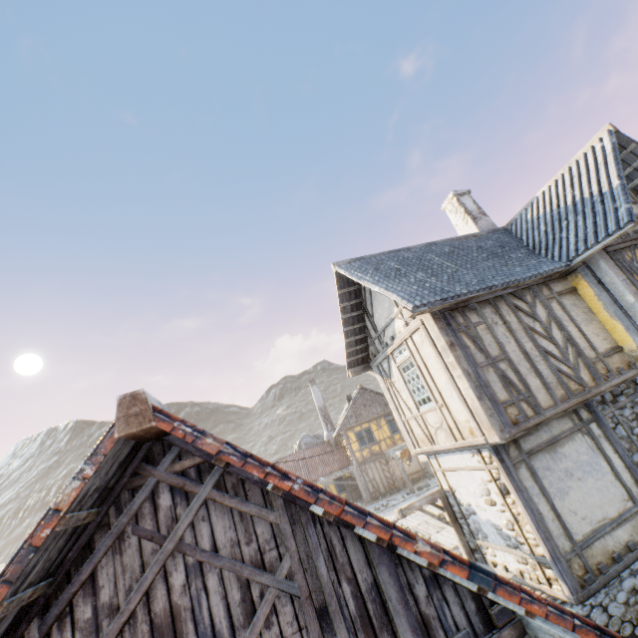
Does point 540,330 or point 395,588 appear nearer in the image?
point 395,588

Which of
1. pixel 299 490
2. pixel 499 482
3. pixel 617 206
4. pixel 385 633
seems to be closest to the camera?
pixel 299 490

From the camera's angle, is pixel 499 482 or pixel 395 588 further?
pixel 499 482

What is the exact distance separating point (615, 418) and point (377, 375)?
6.06 meters

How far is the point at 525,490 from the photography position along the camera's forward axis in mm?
6535

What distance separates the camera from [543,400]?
6.92 metres

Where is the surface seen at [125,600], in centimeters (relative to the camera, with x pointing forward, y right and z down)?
(255, -155, 226)

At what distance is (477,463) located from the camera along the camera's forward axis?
748 cm

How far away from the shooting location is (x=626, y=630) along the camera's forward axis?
5.61 metres

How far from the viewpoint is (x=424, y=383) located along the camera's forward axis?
825 centimetres

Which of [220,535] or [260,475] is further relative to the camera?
[220,535]

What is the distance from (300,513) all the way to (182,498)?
1.09 meters

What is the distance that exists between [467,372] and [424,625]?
16.2ft

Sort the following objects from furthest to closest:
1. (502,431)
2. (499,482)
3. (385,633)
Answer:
(499,482)
(502,431)
(385,633)

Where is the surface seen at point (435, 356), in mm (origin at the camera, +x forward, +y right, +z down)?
(7621, 2775, 893)

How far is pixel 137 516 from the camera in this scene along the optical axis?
2.80 metres

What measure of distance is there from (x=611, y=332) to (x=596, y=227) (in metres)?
2.67

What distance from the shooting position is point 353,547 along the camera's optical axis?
3000mm

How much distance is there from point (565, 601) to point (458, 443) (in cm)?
316

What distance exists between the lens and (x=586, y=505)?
21.9ft

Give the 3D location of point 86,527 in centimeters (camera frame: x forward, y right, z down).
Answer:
(266, -194, 174)

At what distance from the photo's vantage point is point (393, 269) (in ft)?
30.0

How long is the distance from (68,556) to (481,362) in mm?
7226
